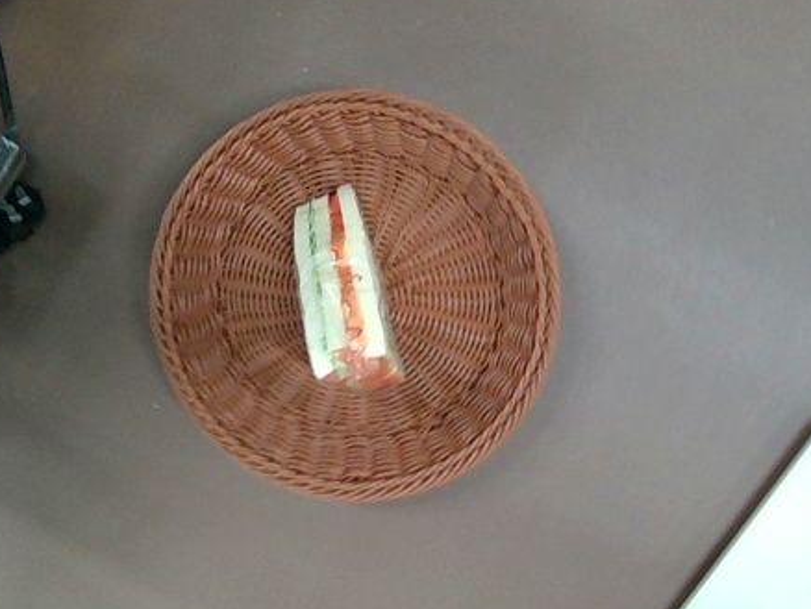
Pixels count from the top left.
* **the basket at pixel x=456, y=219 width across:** 29.1 centimetres
